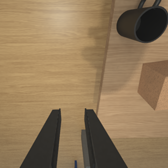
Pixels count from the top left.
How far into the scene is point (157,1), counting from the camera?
22.9 cm
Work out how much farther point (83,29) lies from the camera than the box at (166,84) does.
66.1 cm
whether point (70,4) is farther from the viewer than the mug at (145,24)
yep
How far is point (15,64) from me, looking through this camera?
103.7 cm
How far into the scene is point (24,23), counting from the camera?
88.3 cm
